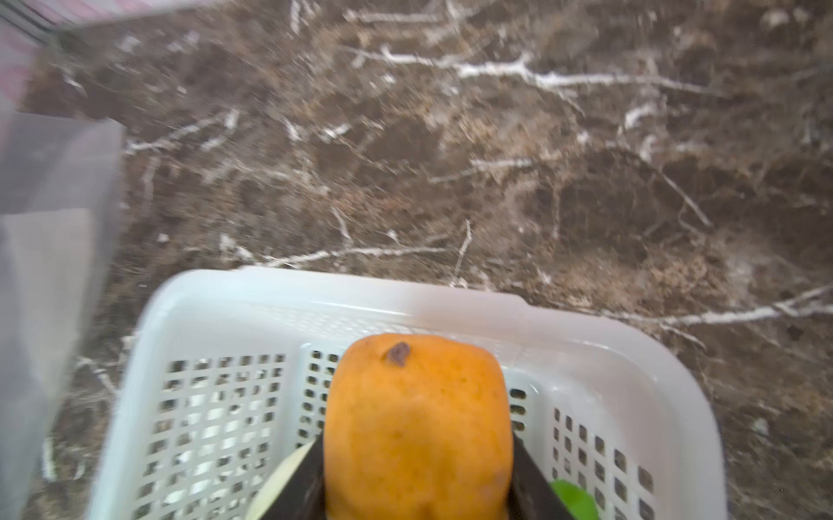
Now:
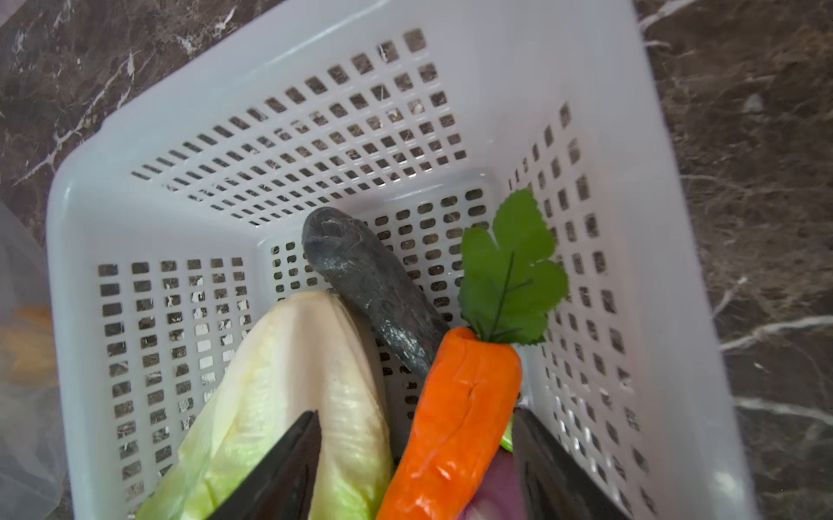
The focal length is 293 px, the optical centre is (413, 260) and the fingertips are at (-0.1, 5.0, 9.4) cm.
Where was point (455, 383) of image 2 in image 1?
out of view
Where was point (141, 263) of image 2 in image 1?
[206, 360]
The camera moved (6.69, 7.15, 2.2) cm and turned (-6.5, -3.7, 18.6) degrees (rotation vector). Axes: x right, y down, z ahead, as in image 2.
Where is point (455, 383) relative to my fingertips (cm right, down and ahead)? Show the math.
In image 1: out of view, so can't triangulate
Depth ≈ 12.2 cm
Right of the camera ≈ 1.7 cm
Down from the camera ≈ 4.8 cm
From the fingertips = (right, down, depth) - fingertips = (1.7, 4.8, 12.2) - (-0.1, 5.0, 9.4) = (1.8, -0.2, 2.8) cm
Between the fingers? no
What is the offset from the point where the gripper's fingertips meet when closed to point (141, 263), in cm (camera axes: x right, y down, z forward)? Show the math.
In image 1: (206, 360)
Lens distortion: small
With the camera's turn undone = (206, 360) rotated by (6.5, 3.7, -18.6) degrees = (274, 374)
Shift in x = 274 - 141 = 133 px
Pixels from centre = 274 - 413 = -139 px
Depth = (focal length * move right - pixels from centre * move ahead) / shift = (293 * 6.69 - (-139) * 2.2) / 133 = (1960.17 - (-305.8)) / 133 = 2265.97 / 133 = 17.0 cm
Right of the camera = (x - centre x) * depth / focal length = (141 - 413) * 17.0 / 293 = -15.8 cm
Down from the camera = (y - centre y) * depth / focal length = (263 - 260) * 17.0 / 293 = 0.2 cm
From the fingertips = (right, down, depth) - fingertips = (-15.8, 0.2, 17.0) - (-0.1, 5.0, 9.4) = (-15.7, -4.8, 7.6) cm
Between the fingers? no
